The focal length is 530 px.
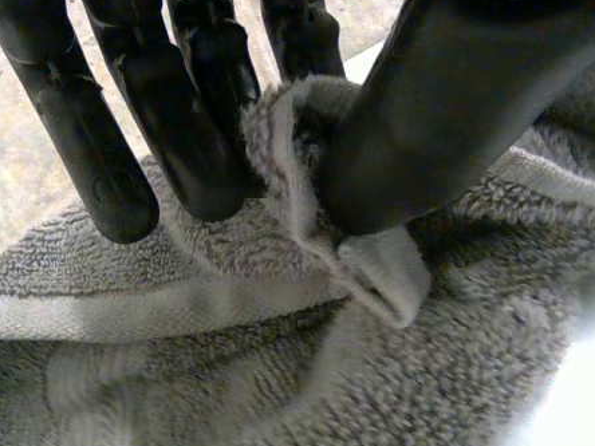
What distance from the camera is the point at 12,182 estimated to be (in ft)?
1.653

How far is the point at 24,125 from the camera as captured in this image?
0.497 m

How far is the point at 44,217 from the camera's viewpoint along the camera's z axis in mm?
522

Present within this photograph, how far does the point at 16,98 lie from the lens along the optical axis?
0.489 metres
